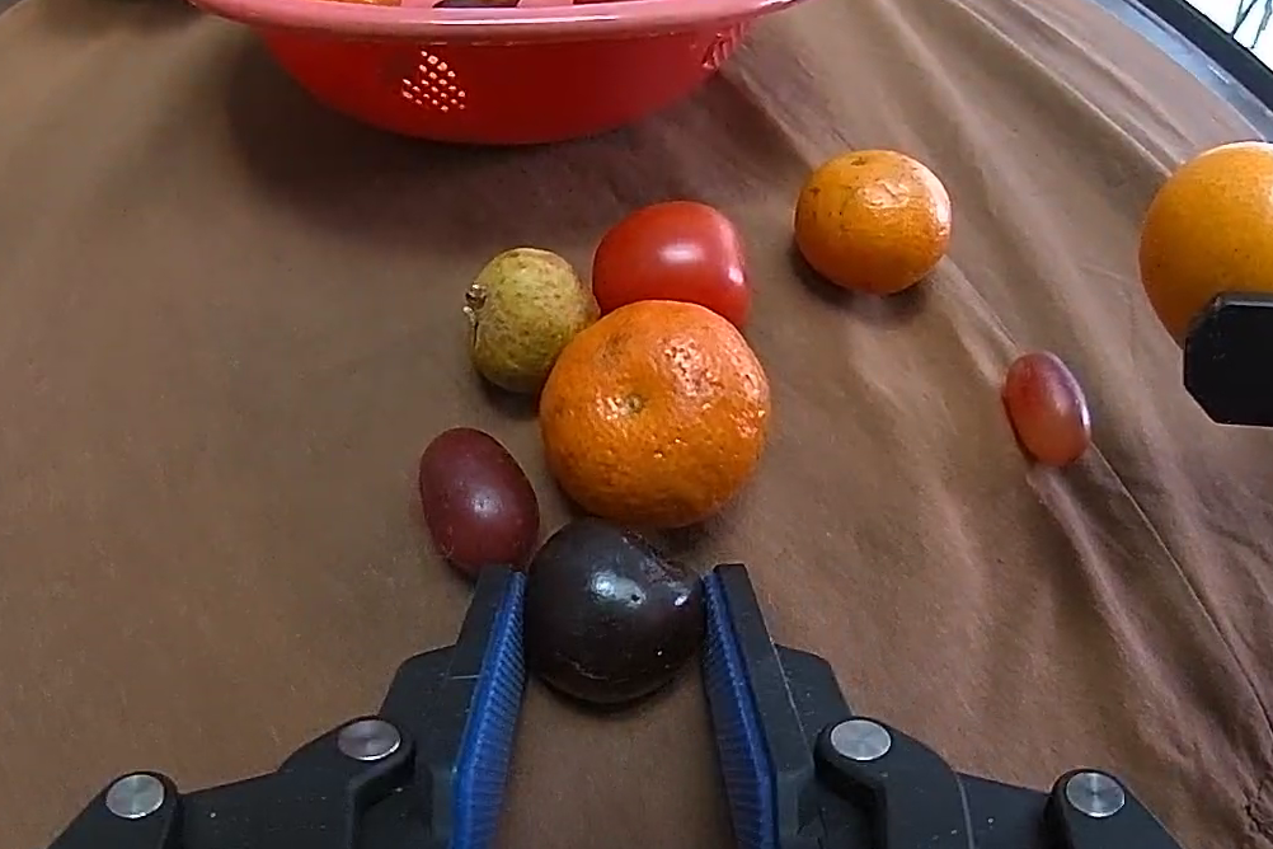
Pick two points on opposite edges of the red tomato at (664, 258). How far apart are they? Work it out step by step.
Real span ≈ 3.0 cm
Endpoints: (596, 251), (745, 267)
Span in the image = √((745 - 596)² + (267 - 251)²) = 150 px
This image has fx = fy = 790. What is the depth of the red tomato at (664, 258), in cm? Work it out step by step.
Distance = focal length × real span / span in the image = 790 × 3.0 / 150 = 15.8 cm
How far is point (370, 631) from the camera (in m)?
0.126
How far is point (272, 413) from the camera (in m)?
0.149
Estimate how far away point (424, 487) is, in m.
0.131
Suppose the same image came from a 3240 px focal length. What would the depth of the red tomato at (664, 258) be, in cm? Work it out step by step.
Distance = focal length × real span / span in the image = 3240 × 3.0 / 150 = 64.8 cm
